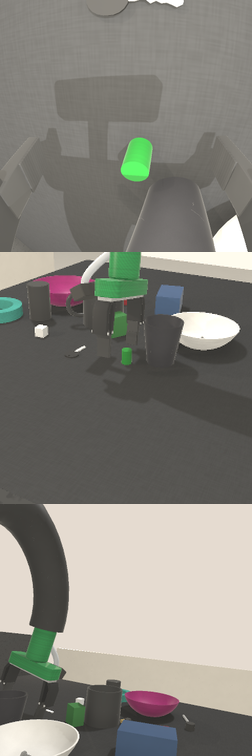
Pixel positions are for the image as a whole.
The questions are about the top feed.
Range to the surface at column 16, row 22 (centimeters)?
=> 9.6 centimeters
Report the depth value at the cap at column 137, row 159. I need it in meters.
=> 0.104 meters
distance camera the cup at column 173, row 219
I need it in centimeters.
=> 9.8 centimeters
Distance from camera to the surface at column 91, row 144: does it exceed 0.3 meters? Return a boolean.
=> false
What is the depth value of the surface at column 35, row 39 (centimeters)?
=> 10.1 centimeters
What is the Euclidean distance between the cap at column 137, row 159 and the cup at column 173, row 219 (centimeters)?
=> 4.6 centimeters
